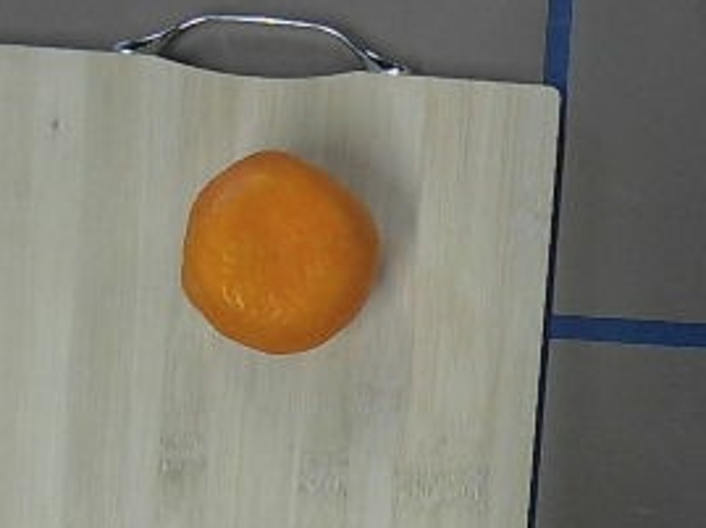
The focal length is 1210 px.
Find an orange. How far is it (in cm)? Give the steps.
Location: (282, 240)
Edge pixels: (195, 200), (358, 309)
Apparent size = sqrt((358 - 195)^2 + (309 - 200)^2) = 196 px
Physical size ≈ 7.0 cm
Distance from the camera = focal length * physical size / apparent size = 1210 * 7.0 / 196 = 43.2 cm
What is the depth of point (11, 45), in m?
0.488
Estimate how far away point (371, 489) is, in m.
0.498
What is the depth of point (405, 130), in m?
0.488
